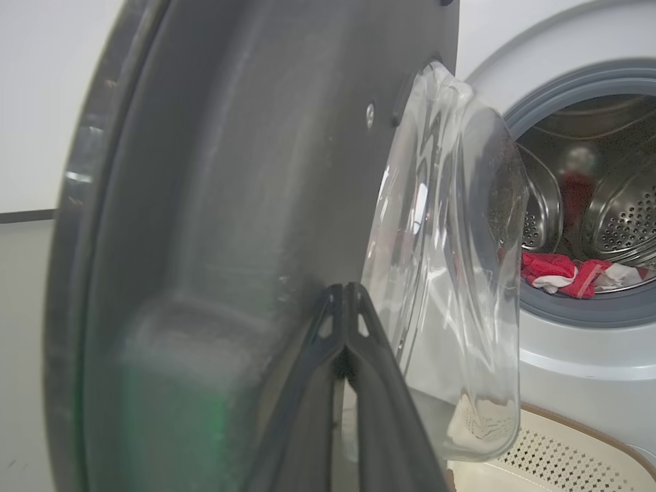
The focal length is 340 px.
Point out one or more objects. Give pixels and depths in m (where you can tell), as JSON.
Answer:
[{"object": "blurred washing machine door", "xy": [236, 204]}, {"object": "basket", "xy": [557, 464], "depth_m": 0.512}]

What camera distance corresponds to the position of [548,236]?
737mm

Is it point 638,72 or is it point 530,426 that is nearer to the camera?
point 638,72

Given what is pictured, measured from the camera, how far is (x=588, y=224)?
67.4cm

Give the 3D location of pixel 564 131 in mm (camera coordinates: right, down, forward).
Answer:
(479, -232, 626)

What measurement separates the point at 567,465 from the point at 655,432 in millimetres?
141

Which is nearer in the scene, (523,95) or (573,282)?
(523,95)

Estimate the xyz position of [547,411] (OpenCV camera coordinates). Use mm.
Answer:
(351, 266, 505)

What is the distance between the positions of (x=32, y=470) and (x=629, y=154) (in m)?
1.16

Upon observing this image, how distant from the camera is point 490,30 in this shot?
0.34 metres

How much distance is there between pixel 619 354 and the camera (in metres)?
0.43

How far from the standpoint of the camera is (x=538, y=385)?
1.630 feet

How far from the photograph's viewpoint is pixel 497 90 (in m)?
0.38

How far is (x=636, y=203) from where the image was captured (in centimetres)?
59.0

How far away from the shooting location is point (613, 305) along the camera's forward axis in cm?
42.8

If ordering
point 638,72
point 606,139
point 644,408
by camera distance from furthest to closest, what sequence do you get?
point 606,139 → point 644,408 → point 638,72

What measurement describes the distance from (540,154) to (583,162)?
0.279 ft

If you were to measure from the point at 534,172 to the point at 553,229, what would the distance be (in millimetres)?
146
